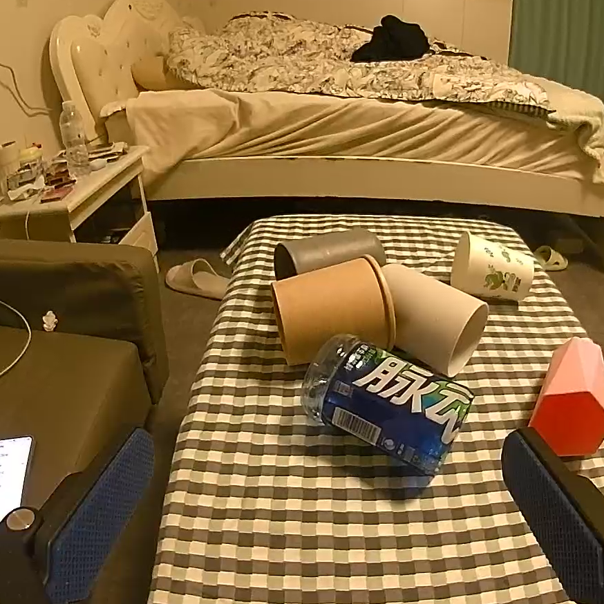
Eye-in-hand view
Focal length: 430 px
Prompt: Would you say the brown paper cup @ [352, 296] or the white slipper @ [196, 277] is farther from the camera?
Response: The white slipper.

